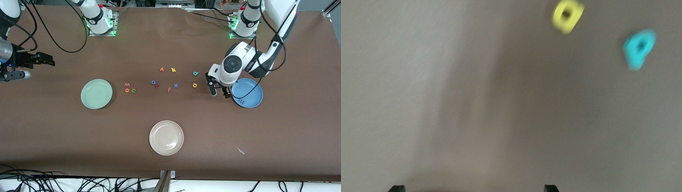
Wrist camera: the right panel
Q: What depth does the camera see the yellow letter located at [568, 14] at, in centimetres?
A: 22.7 cm
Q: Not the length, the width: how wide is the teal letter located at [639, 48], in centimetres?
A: 2.7 cm
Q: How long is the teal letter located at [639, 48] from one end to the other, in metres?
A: 0.039 m
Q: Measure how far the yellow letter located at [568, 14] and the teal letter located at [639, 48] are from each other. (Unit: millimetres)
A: 85 mm
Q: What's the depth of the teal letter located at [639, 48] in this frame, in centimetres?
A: 24.0 cm
